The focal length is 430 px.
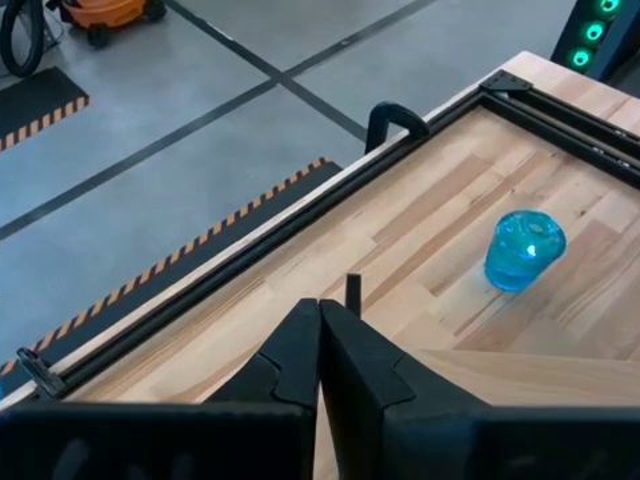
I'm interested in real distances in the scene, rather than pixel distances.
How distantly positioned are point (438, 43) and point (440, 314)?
2.321 m

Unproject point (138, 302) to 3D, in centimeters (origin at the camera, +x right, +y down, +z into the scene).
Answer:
(-65.1, 22.1, 148.7)

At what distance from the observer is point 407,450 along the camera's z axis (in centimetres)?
5.3

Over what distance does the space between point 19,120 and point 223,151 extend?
1141 millimetres

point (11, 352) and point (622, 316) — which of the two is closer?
point (622, 316)

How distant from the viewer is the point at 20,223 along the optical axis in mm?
1703

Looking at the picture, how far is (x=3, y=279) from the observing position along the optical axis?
5.070 feet

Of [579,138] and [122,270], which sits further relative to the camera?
[122,270]

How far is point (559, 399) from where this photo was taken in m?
0.416

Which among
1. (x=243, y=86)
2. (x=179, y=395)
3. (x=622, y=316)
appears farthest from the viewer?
(x=243, y=86)

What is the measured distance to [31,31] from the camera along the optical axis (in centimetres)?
225.3

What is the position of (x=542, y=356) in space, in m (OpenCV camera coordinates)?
(0.217, 0.115, 0.440)

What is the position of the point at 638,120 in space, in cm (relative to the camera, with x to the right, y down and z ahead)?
(49.2, -18.6, 71.2)

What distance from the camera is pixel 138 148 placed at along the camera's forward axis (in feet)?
6.437

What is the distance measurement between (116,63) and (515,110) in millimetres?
2377

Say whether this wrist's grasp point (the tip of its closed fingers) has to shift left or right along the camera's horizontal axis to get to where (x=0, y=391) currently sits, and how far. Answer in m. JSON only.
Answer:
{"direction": "left", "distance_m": 1.026}

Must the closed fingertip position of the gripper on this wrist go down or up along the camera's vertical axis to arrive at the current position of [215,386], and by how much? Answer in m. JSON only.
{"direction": "down", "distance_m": 0.141}

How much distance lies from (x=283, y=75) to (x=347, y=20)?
639 millimetres

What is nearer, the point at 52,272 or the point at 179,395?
the point at 179,395

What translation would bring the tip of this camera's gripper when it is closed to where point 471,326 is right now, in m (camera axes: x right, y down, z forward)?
(0.171, 0.078, 0.398)

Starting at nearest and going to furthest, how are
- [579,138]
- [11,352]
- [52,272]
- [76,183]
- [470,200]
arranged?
[470,200] → [579,138] → [11,352] → [52,272] → [76,183]

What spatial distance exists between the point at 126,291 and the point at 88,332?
188mm

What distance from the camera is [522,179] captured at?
25.34 inches

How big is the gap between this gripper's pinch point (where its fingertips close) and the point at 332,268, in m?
0.446

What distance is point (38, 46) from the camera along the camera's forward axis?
224.9 centimetres

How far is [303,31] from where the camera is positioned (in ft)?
8.321

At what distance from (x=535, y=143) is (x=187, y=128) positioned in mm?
1712
